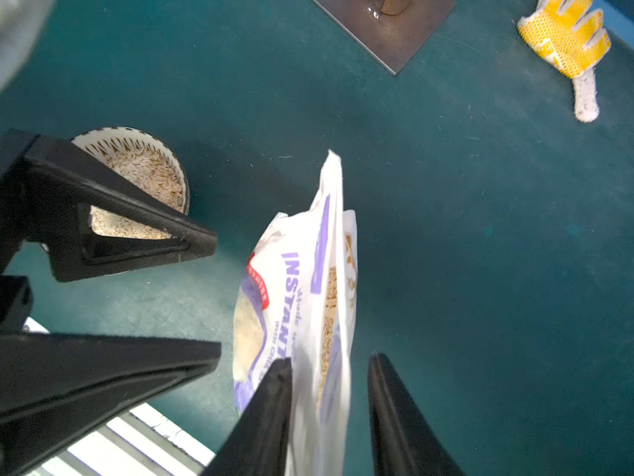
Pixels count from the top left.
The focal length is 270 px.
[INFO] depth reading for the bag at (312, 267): 104 mm
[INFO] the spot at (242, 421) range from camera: 68 mm
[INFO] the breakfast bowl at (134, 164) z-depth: 232 mm
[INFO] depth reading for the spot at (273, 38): 318 mm
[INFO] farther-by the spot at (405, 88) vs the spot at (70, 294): 76 mm
